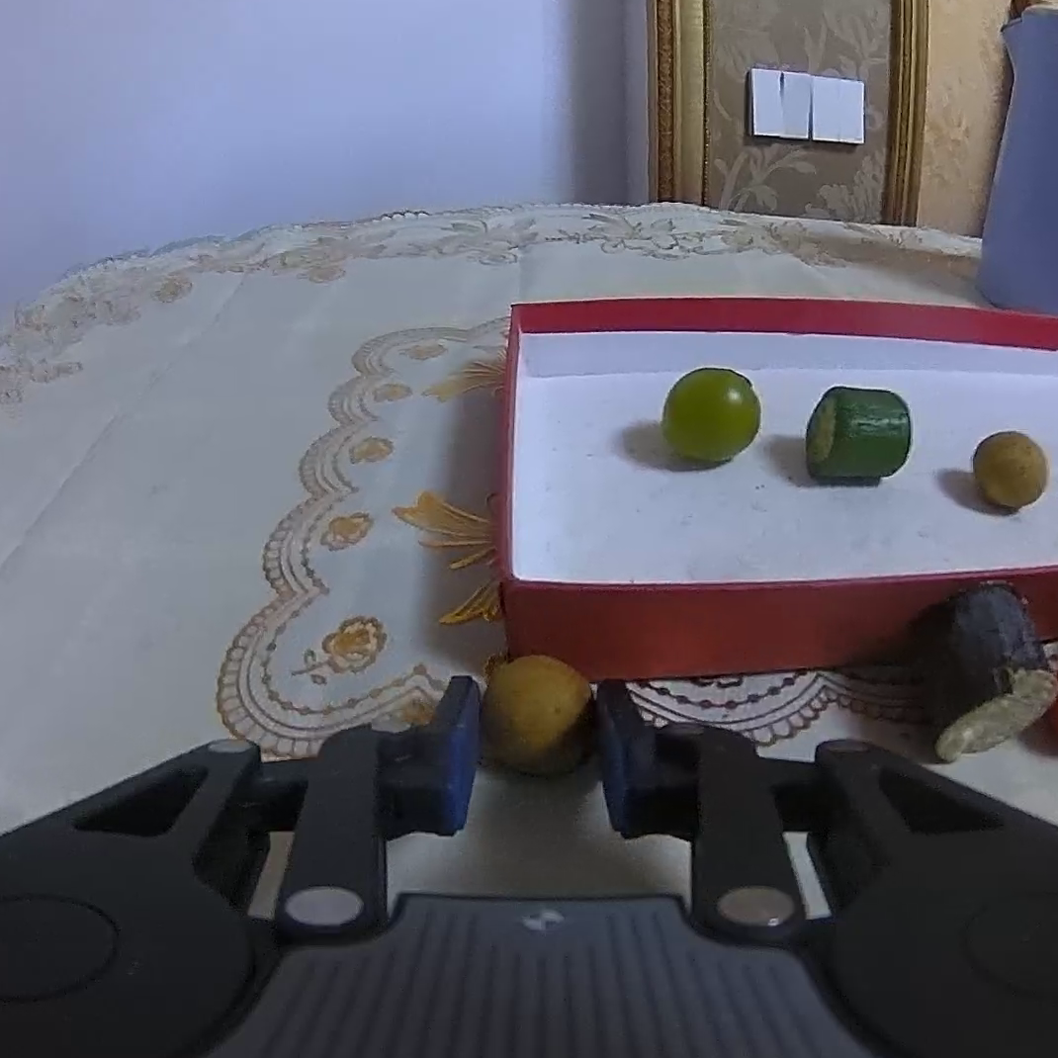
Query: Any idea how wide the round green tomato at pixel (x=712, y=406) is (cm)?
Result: 3.5
